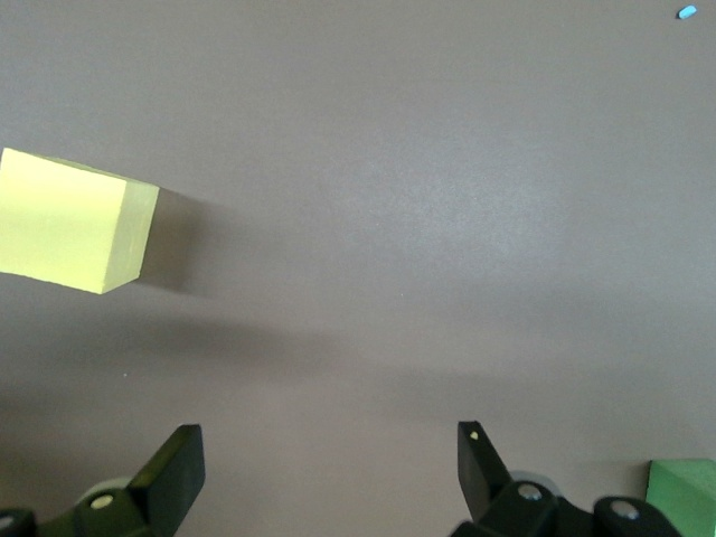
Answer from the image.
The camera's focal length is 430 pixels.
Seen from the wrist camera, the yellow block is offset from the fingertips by 140 mm to the left.
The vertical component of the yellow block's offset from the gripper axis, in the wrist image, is 78 mm up.
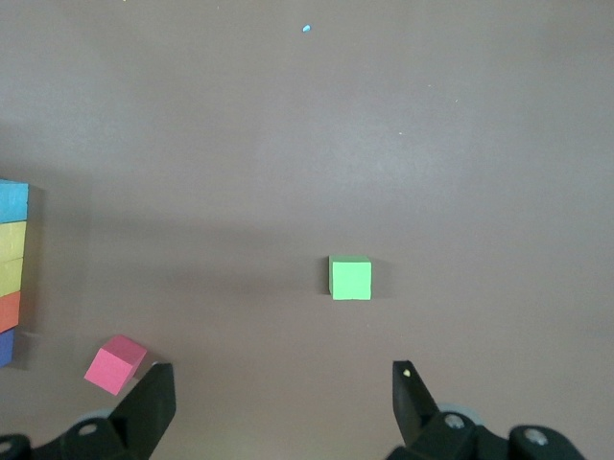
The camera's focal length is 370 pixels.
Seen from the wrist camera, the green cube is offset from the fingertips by 75 mm to the right.
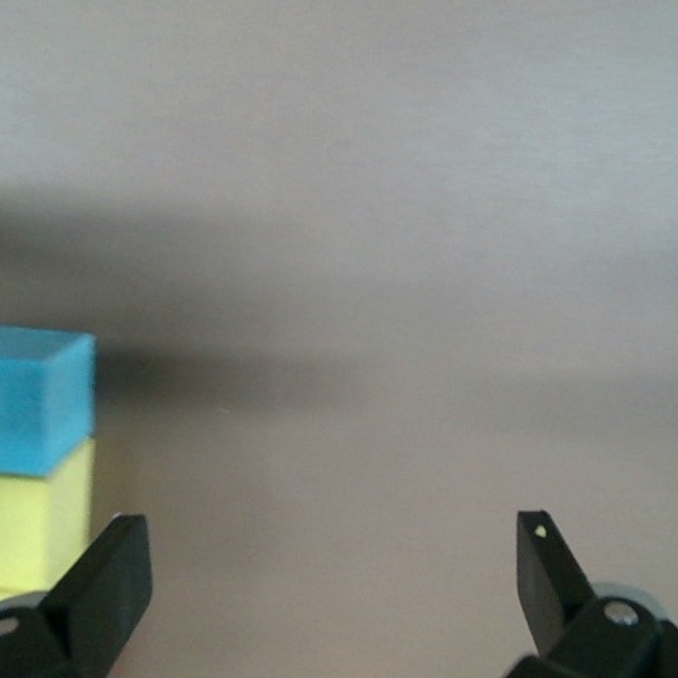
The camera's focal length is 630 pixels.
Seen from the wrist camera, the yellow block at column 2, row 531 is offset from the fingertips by 179 mm to the left.
